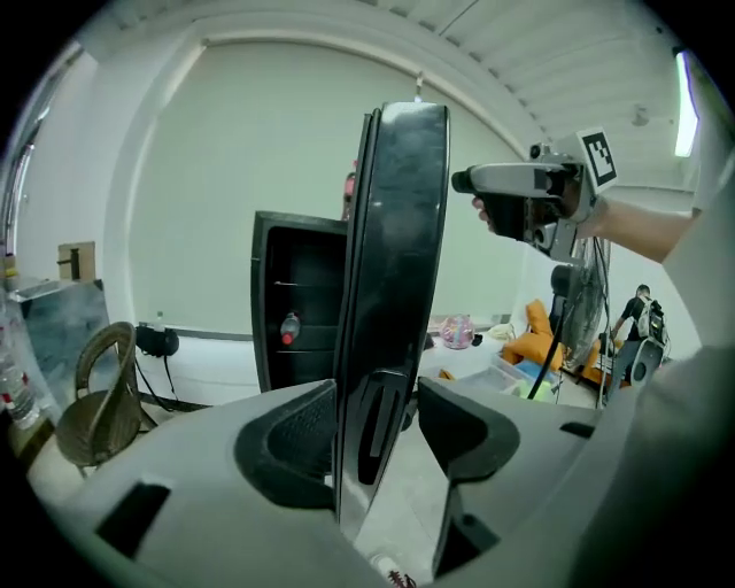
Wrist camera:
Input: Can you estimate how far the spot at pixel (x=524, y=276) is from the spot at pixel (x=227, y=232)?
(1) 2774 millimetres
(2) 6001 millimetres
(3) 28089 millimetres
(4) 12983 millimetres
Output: (1) 2774 millimetres
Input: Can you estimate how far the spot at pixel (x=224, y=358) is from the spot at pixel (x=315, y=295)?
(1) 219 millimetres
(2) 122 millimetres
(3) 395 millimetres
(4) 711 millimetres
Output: (4) 711 millimetres
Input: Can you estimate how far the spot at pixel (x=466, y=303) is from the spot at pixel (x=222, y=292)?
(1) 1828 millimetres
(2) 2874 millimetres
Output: (1) 1828 millimetres
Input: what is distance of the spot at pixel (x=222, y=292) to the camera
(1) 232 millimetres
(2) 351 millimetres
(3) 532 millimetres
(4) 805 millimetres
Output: (4) 805 millimetres
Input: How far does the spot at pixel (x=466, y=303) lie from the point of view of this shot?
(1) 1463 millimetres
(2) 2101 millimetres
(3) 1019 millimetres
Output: (1) 1463 millimetres
